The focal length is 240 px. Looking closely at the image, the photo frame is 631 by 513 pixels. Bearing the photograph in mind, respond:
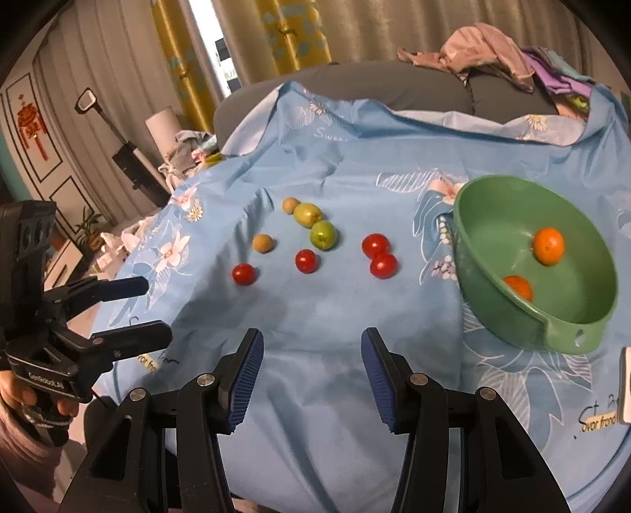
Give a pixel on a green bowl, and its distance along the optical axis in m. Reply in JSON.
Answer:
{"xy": [493, 315], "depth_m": 0.157}

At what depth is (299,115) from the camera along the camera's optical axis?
540 mm

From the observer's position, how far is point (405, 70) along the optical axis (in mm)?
426

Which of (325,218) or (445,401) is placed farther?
(325,218)

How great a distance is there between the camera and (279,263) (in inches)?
12.11

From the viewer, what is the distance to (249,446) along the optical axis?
0.162 m

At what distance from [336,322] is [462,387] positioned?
13.3 cm

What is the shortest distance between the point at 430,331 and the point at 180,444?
0.185 m

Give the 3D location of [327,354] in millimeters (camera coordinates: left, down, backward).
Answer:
(-11, 71, -198)

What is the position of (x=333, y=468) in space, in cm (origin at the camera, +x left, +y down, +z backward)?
(-1.5, 15.2, -14.1)

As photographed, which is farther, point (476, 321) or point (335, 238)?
point (335, 238)

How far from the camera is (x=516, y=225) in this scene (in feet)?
0.750

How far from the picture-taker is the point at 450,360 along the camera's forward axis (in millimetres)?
148

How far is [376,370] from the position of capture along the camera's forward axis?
86 mm

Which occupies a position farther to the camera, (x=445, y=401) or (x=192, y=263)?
(x=192, y=263)

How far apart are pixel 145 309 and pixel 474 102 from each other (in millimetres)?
814

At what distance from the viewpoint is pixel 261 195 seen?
1.263 feet

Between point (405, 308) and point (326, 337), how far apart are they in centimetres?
8.0
